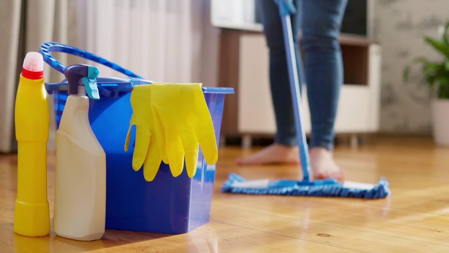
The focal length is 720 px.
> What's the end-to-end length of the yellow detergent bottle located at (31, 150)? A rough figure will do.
29 cm
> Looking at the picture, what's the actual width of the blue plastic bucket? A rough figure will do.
28 cm
